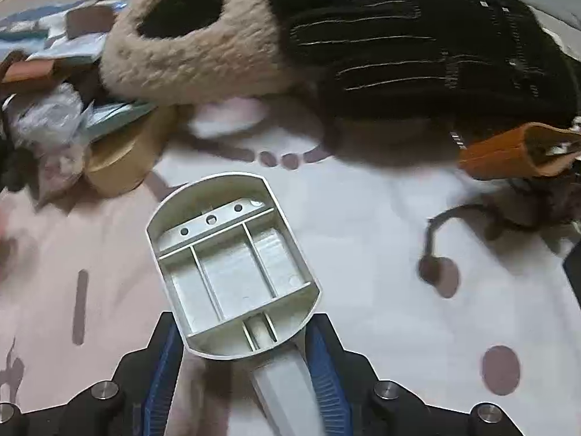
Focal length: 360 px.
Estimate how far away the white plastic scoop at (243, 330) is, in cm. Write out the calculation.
Actual size ≈ 4.3 cm
Edges: (191, 352), (317, 300)
Apparent size = sqrt((317 - 191)^2 + (352 - 300)^2) = 136 px
Distance = focal length * actual size / apparent size = 360 * 4.3 / 136 = 11.4 cm
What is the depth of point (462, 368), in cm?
12.5
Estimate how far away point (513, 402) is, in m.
0.110
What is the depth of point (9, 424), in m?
0.060
